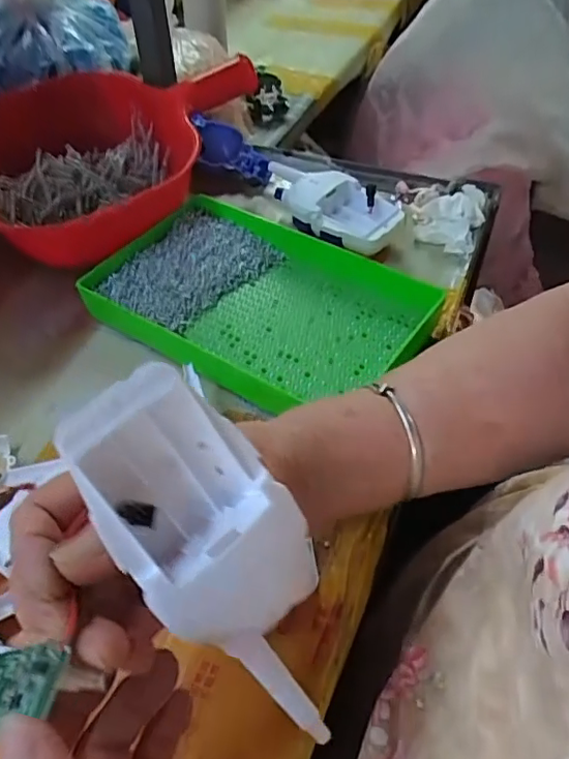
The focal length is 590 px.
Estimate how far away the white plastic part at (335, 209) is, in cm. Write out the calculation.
Edge pixels: (268, 168), (400, 226)
Real size ≈ 12.9 cm
Size in the image = sqrt((400 - 268)^2 + (226 - 168)^2) = 144 px
Distance = focal length * real size / size in the image = 590 * 12.9 / 144 = 52.9 cm
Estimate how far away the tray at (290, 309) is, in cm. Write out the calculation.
Edge pixels: (117, 253), (399, 365)
Real size ≈ 23.2 cm
Size in the image = sqrt((399 - 117)^2 + (365 - 253)^2) = 303 px
Distance = focal length * real size / size in the image = 590 * 23.2 / 303 = 45.2 cm
